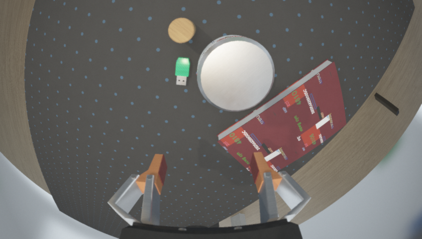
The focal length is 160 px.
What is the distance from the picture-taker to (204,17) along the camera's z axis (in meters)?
0.154

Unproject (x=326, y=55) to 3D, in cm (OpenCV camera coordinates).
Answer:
(16.7, -9.3, 17.9)

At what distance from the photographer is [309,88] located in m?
0.191

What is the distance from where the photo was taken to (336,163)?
183.0 cm

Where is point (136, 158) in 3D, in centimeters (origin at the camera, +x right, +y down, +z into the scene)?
(-13.5, 7.0, 26.5)

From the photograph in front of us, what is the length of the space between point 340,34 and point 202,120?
24.8 centimetres

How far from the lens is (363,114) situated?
4.482 ft

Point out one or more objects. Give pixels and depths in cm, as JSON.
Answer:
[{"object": "cylinder", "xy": [182, 30], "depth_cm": 12.7}, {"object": "USB stick", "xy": [182, 70], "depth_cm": 18.0}, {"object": "can", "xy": [234, 73], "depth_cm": 15.8}, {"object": "book", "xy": [289, 120], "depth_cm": 21.9}]

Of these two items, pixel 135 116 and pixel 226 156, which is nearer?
pixel 135 116

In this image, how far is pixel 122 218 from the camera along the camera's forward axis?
438 millimetres

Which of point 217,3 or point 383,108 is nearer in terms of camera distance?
point 217,3

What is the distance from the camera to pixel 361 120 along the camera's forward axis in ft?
4.658

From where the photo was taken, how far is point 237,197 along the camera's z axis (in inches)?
13.90

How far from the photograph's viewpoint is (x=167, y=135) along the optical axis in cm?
24.0

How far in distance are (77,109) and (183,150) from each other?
7.78 inches

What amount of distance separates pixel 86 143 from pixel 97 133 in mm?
49

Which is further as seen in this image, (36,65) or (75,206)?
(75,206)

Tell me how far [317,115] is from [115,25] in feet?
1.016
